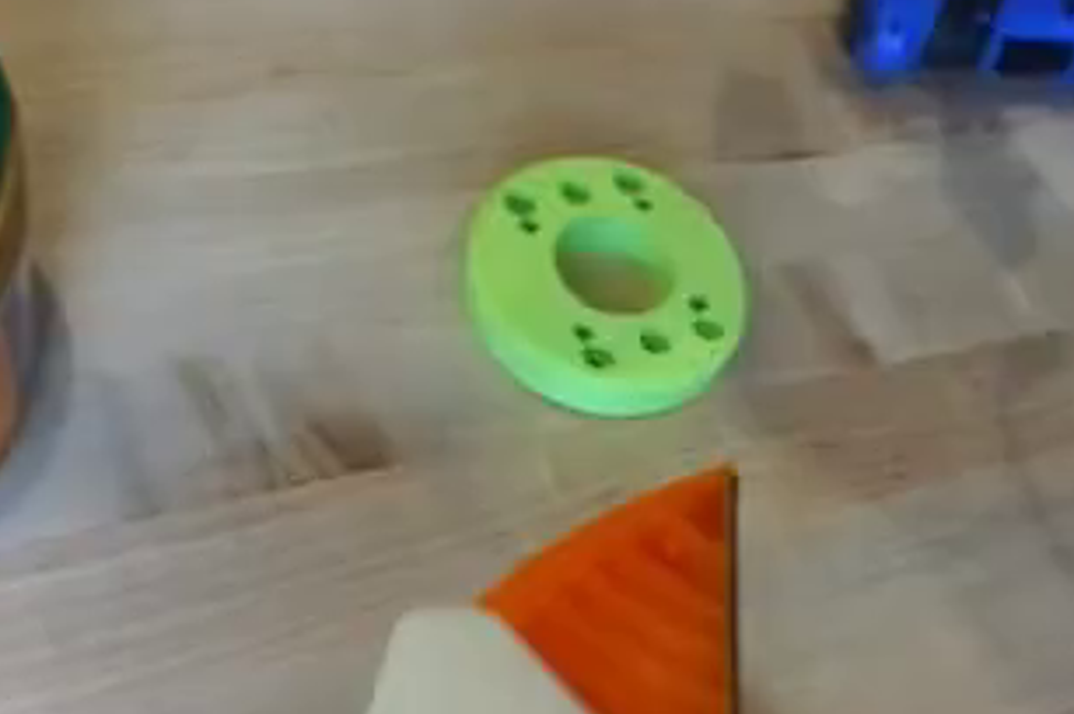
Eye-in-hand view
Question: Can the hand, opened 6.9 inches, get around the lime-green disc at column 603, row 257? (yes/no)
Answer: Yes.

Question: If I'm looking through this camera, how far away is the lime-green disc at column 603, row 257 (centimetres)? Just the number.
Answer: 41.7

